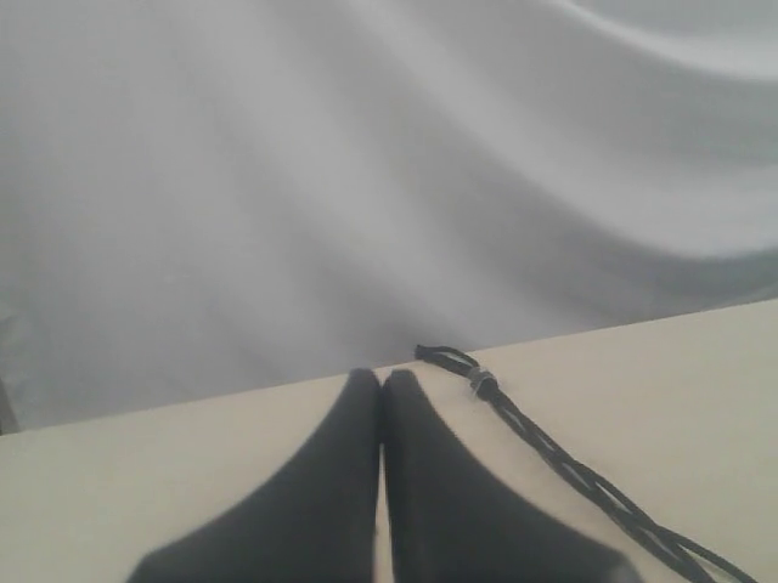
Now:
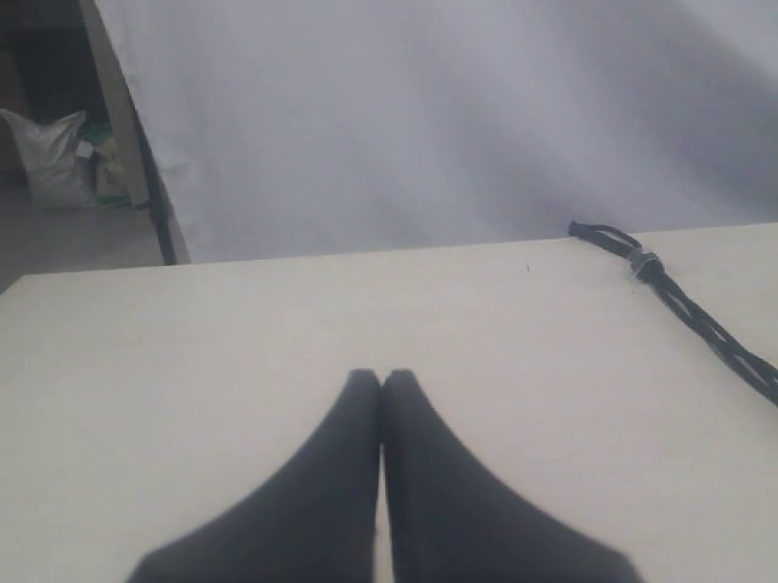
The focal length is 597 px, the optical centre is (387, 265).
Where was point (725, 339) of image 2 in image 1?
[553, 449]
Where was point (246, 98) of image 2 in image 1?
[83, 249]
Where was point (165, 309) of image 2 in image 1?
out of view
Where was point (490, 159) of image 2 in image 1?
[340, 291]
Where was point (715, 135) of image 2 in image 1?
[531, 257]
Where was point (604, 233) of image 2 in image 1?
[446, 355]
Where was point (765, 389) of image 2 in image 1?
[590, 492]
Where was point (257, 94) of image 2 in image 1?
[95, 243]
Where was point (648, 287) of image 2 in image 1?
[487, 404]
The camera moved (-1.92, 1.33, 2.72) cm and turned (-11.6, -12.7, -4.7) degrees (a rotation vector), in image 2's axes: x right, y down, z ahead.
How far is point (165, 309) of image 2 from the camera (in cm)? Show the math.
Same point in image 1: out of view, so can't triangulate
Depth: about 62.8 cm
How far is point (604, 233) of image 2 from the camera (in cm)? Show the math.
Same point in image 1: (446, 355)
Lens distortion: small
Corrected for the turn = (446, 355) rotated by (11.6, 12.7, 4.7) degrees = (581, 245)
Parallax in x = 581 - 604 = -23 px
Pixels from centre = 581 - 387 = 194 px
Depth = (focal length * move right - pixels from centre * move ahead) / parallax = (597 * (-1.92) - 194 * 2.72) / (-23) = (-1146.24 - 527.68) / (-23) = -1673.92 / (-23) = 72.8 cm
